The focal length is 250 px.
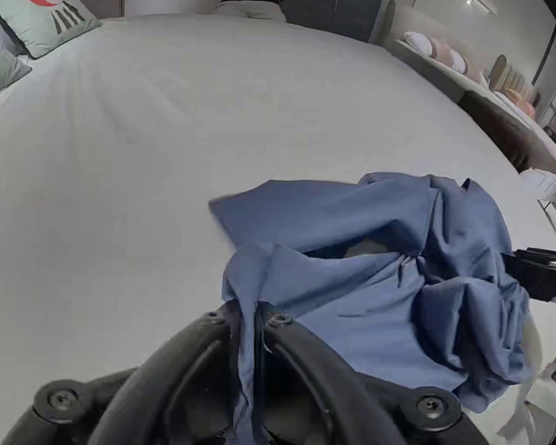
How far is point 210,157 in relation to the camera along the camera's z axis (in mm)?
262

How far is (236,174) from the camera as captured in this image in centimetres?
25.6

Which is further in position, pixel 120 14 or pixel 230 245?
pixel 120 14

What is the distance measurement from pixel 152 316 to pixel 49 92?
48.1 cm

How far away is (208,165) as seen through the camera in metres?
0.255

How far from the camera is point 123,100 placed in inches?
11.87

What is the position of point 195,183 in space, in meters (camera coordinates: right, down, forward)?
(-0.082, -0.039, 0.237)

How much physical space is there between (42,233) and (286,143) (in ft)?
0.968

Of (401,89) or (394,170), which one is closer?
(394,170)

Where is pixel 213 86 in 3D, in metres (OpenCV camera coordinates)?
(-0.107, -0.229, 0.368)

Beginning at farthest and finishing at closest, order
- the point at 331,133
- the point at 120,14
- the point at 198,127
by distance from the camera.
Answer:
1. the point at 120,14
2. the point at 331,133
3. the point at 198,127

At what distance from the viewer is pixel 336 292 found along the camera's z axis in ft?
0.585

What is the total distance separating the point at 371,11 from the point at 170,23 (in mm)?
2608

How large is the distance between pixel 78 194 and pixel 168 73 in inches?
12.28

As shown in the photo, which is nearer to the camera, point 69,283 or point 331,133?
point 69,283

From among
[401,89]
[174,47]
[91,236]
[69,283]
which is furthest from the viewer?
[401,89]

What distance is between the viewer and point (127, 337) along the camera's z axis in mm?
143

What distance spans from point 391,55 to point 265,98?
3.671 ft

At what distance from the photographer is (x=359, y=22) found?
7.072ft

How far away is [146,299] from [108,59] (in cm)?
57.5

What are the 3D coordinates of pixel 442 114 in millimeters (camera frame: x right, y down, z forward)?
(495, -303, 590)

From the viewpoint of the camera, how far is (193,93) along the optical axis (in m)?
0.344

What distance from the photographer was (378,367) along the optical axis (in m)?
0.158
